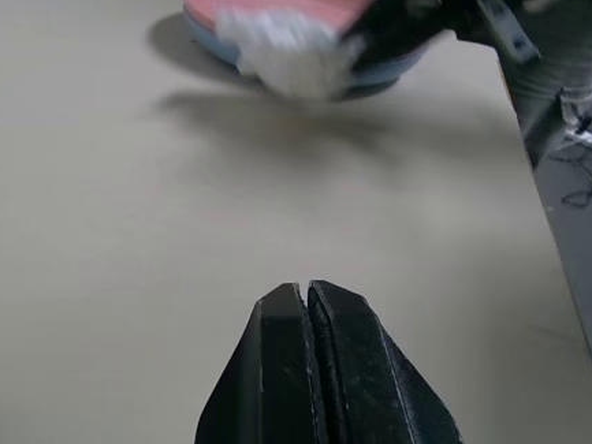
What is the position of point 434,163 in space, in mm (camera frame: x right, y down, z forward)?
(80, -34, 324)

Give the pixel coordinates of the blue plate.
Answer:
(398, 63)

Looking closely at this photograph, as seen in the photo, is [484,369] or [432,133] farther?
[432,133]

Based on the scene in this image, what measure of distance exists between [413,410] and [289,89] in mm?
277

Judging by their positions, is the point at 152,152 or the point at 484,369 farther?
the point at 152,152

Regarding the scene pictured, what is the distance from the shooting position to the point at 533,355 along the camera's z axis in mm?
214

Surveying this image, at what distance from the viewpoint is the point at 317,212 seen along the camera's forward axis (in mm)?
264

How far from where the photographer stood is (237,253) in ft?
0.748

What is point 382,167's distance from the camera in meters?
0.310

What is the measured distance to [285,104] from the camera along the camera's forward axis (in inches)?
13.84

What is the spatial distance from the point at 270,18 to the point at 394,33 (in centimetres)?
7.5

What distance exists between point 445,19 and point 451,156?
0.273ft

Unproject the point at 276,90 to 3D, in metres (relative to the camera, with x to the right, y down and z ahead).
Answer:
(-0.012, -0.079, 0.329)

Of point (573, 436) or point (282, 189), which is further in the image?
point (282, 189)

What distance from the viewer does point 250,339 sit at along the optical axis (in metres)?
0.074

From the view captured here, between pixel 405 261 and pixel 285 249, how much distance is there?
55mm

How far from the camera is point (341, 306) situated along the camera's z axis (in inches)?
3.18

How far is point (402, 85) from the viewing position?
414 mm
